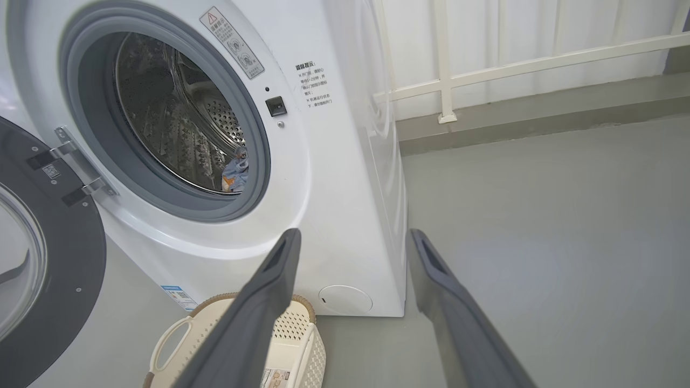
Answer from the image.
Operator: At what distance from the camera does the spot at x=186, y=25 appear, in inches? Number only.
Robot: 11.1
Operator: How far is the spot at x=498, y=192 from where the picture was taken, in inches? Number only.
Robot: 30.2
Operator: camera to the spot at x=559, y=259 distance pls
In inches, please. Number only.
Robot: 20.8
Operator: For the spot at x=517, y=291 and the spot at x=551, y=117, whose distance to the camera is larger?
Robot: spot at x=551, y=117
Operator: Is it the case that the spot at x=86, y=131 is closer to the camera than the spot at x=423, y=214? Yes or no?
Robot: Yes.
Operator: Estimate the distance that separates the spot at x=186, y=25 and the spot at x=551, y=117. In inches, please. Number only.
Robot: 47.1
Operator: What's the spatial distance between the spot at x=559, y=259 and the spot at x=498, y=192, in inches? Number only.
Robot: 10.8
